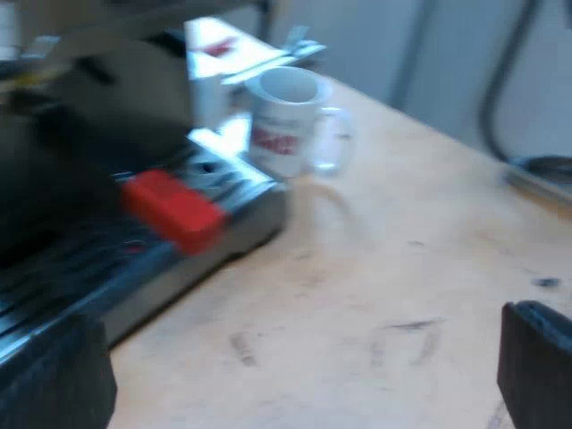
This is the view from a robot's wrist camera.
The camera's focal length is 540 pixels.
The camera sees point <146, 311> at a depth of 41 centimeters.
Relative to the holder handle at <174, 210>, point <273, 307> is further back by 21 centimeters.
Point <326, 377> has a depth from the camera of 42 centimeters.
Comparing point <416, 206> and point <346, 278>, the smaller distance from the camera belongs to point <346, 278>.
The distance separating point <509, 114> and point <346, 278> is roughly 110 centimeters.
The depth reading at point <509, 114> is 141 centimeters.
